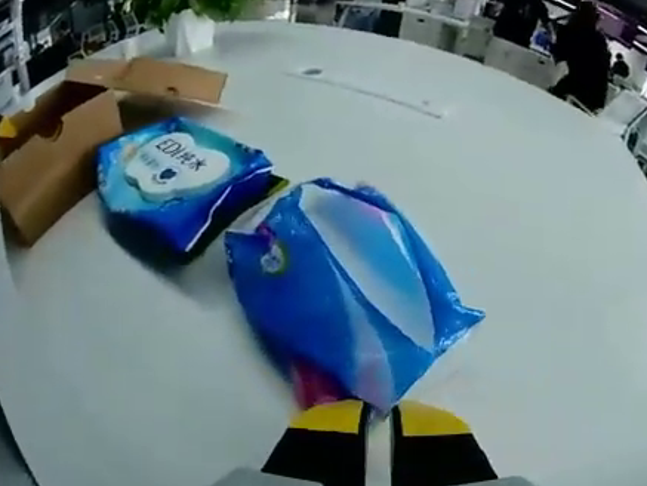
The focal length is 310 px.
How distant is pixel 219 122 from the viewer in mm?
354

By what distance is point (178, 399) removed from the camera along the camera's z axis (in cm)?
14.3

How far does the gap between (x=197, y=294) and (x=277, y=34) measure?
3.015 ft

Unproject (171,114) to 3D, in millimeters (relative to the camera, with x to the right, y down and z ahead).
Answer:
(-218, -175, 373)

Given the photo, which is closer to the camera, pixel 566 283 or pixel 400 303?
pixel 400 303

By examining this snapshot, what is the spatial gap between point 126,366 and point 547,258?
32.3 centimetres

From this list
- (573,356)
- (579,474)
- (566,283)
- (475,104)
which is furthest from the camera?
(475,104)

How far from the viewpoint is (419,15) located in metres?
2.346

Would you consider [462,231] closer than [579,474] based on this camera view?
No

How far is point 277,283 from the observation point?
14.6 centimetres

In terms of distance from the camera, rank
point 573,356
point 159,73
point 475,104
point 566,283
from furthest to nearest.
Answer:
point 475,104, point 159,73, point 566,283, point 573,356

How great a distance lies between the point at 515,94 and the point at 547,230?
0.530 metres

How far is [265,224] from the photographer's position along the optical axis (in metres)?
0.159

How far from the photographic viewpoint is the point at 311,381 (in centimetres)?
12.7

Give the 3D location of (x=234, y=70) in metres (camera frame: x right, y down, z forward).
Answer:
(-0.182, -0.325, 0.519)

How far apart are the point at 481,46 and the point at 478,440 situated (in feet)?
10.207

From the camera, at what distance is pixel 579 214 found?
0.872ft

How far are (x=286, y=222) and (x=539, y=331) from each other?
178 millimetres

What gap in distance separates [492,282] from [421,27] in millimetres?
3160

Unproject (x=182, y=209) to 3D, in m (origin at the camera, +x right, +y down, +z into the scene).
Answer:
(-0.093, -0.022, 0.191)

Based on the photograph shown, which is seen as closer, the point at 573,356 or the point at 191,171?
the point at 573,356

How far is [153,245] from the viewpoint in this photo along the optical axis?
216mm

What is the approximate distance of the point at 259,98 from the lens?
0.408 metres
